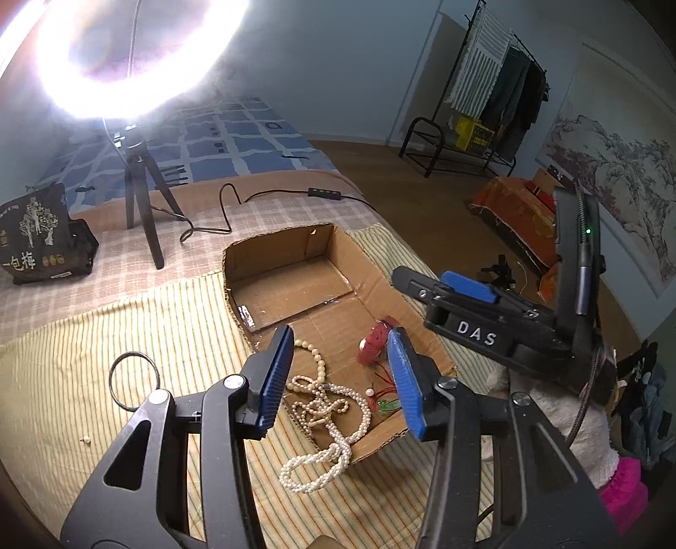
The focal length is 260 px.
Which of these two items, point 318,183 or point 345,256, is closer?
point 345,256

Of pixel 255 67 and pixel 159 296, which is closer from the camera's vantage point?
pixel 159 296

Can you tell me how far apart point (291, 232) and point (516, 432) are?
31.6cm

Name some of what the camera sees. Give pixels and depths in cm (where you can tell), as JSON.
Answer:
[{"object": "thin black ring", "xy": [110, 379]}, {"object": "red bracelet", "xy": [373, 341]}, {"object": "black bag", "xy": [38, 235]}, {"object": "open cardboard box", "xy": [271, 256], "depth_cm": 33.5}, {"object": "small pearl stud", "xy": [86, 439]}, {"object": "single pearl earring", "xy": [370, 392], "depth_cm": 25.9}]

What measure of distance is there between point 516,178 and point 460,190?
17.78 inches

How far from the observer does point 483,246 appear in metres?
1.27

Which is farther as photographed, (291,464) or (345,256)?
(345,256)

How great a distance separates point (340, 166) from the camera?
146.2 centimetres

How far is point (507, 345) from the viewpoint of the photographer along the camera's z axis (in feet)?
0.34

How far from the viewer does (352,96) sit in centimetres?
155.4

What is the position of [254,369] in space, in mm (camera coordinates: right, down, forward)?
(-29, 35, 81)

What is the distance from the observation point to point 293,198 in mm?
498

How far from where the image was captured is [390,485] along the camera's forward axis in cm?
19.4

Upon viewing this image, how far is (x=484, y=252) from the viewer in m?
1.23

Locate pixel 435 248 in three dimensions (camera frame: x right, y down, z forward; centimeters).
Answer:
(43.4, -8.0, 111.8)

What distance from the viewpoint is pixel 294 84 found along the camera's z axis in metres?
1.31

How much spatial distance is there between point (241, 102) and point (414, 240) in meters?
1.09

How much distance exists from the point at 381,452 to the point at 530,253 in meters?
1.53
